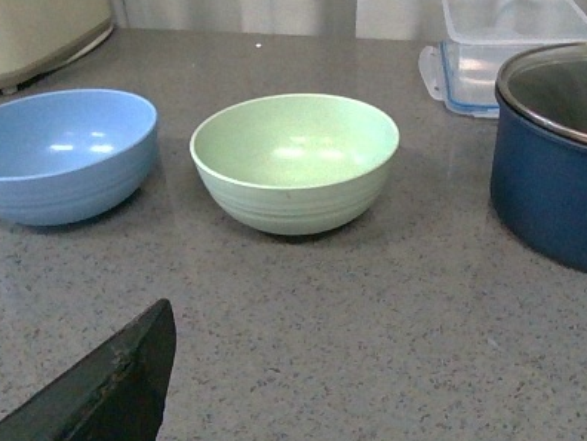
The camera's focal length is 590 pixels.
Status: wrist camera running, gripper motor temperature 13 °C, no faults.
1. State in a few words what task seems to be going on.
Probably moving or stacking bowls
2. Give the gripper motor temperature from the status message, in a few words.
13 °C
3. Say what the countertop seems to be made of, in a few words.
Speckled stone or a stone-like material
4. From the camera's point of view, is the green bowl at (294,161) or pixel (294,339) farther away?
green bowl at (294,161)
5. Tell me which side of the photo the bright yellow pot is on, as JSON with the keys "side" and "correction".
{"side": "right", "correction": "The pot is dark blue, not bright yellow."}
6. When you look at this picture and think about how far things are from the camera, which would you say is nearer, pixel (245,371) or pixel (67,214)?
pixel (245,371)
